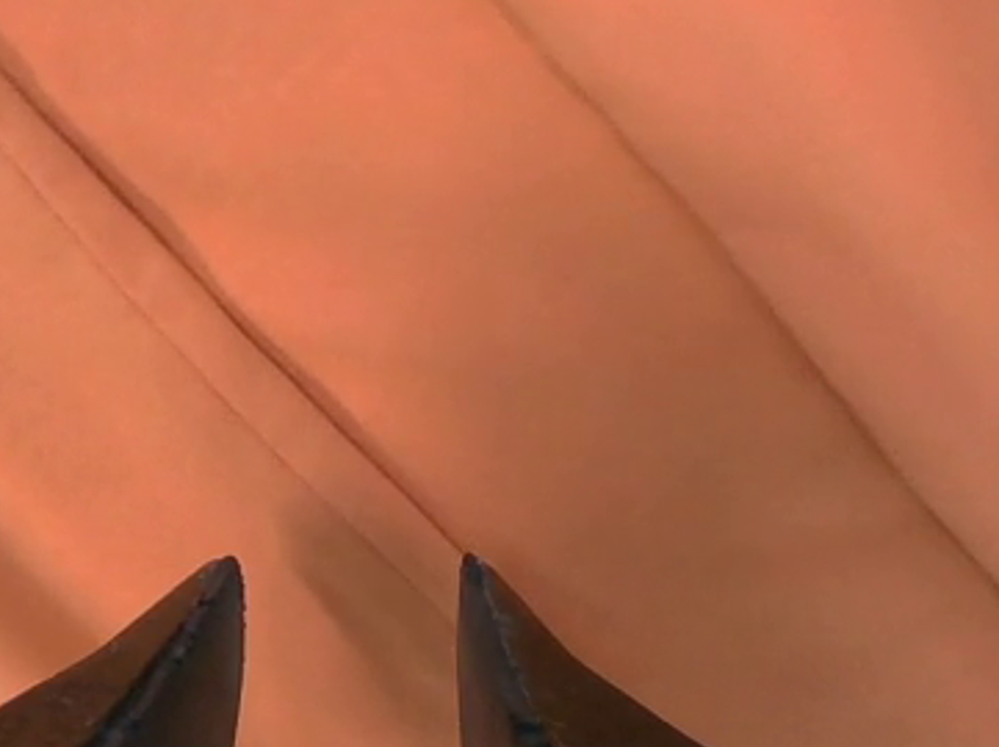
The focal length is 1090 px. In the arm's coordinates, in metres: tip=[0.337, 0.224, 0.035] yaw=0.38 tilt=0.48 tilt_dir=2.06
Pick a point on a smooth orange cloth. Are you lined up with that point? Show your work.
Smooth orange cloth: pixel (698, 208)
Where the gripper would land: (358, 518)
Gap right in the picture ≈ 0.046 m
Gap up in the picture ≈ 0.047 m
Picture right, in the arm's axes = (cos(yaw), sin(yaw)) = (cos(0.38), sin(0.38)) = (0.929, 0.371)
Picture up, in the arm's axes = (-sin(yaw), cos(yaw)) = (-0.371, 0.929)
Move = gap right × picture right + gap up × picture up = 0.046 × (0.929, 0.371) + 0.047 × (-0.371, 0.929) = (0.025, 0.061) m
Goal = tip + move = (0.337, 0.224) + (0.025, 0.061) = (0.362, 0.285) m
Distance to move = √(0.025² + 0.061²) = 0.066 m
Lined up (within 0.02 m)? 0.066 ≥ 0.02, so no
